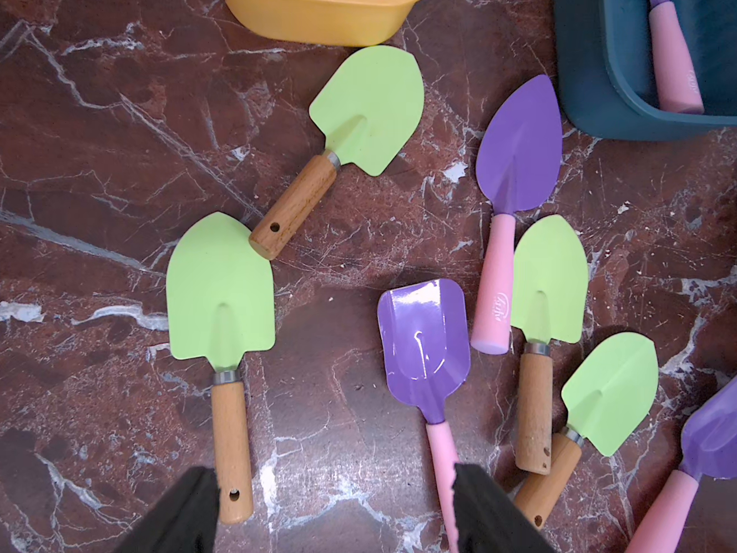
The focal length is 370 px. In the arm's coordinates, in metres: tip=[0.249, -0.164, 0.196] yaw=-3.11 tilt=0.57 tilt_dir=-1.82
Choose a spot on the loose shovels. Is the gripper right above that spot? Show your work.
Loose shovels: at (220, 295)
Where the gripper would land: (290, 365)
Offset right in the picture ≈ -0.051 m
Offset up in the picture ≈ 0.050 m
Picture right, in the arm's axes = (cos(yaw), sin(yaw)) = (cos(-3.11), sin(-3.11)) = (-1.000, -0.032)
Picture up, in the arm's axes = (-sin(yaw), cos(yaw)) = (0.032, -1.000)
Move = offset right × picture right + offset up × picture up = -0.051 × (-1.000, -0.032) + 0.050 × (0.032, -1.000) = (0.053, -0.048) m
Target = tip + move = (0.249, -0.164) + (0.053, -0.048) = (0.302, -0.212) m
Length of the move = √(0.053² + (-0.048)²) = 0.072 m
Lined up (within 0.02 m)? 0.072 ≥ 0.02, so no
